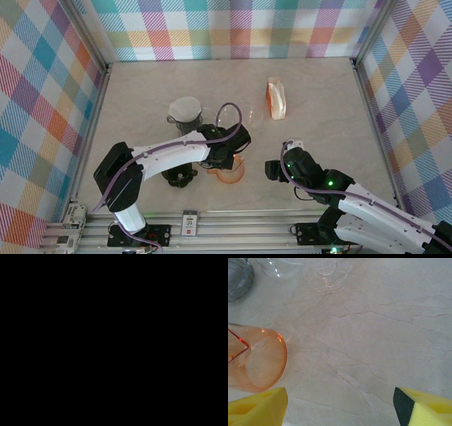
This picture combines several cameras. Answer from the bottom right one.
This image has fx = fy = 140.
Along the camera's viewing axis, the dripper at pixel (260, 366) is 0.24 m out.
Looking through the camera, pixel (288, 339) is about 0.25 m away.
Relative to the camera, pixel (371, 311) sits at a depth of 0.22 m.
